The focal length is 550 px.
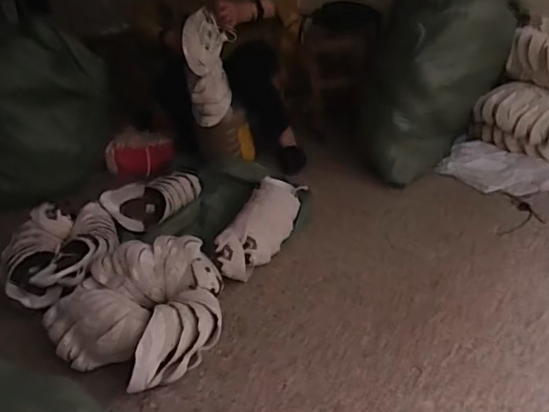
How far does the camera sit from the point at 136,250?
1.335 meters

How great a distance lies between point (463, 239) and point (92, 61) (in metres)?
1.402

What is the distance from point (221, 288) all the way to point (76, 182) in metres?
0.908

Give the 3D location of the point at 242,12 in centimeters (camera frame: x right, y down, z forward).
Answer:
(-10.2, -62.5, 178.9)

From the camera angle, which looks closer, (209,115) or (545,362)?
(545,362)

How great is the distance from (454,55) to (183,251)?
958 mm

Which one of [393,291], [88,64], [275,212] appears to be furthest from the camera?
[88,64]

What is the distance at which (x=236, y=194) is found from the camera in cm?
178.5

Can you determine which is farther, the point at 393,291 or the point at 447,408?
the point at 393,291

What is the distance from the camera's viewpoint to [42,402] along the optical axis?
0.761 meters

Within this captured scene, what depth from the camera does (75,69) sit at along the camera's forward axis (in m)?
1.934

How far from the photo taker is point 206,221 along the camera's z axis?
64.42 inches

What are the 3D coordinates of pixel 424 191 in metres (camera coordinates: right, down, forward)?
(0.466, -0.045, 1.715)

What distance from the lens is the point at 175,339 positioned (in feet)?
3.763

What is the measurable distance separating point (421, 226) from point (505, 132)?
486mm

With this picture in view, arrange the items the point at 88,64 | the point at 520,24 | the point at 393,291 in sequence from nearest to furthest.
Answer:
the point at 393,291 → the point at 520,24 → the point at 88,64

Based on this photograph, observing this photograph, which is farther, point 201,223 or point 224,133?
point 224,133

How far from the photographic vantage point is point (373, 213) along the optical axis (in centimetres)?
163.0

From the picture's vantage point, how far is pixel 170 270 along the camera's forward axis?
1.312m

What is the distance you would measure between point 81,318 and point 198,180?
67.4cm

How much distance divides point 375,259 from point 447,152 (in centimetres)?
62.1

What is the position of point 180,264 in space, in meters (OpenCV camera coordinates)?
(-0.223, 0.140, 1.317)

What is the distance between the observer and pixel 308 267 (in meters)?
1.433
